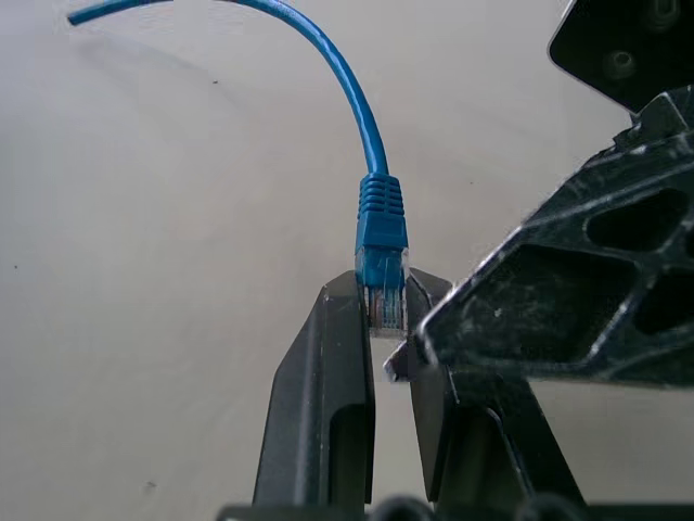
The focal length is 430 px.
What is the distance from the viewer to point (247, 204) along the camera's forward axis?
6.54 inches

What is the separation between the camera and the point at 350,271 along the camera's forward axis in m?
0.094

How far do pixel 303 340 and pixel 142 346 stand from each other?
7.5 cm

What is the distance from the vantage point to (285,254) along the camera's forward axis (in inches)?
6.19

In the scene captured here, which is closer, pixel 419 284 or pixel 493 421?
pixel 493 421

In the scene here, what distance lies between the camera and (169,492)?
0.347 feet

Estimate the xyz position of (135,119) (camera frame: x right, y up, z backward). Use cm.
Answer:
(-8.8, 5.9, -17.6)

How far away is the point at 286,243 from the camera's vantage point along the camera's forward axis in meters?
0.160

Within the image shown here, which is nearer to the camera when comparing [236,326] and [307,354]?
[307,354]

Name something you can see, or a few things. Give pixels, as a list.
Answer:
- blue cable (362, 121)

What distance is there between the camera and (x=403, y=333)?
0.288 ft

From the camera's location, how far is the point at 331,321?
0.076m

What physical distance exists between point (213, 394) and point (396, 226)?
7.3 centimetres

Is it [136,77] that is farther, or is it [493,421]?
[136,77]

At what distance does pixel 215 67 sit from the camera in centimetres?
20.4

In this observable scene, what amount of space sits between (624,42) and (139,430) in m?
0.163

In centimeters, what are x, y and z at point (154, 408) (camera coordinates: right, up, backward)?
(-5.3, -4.0, -11.7)

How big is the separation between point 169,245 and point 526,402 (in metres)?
0.125
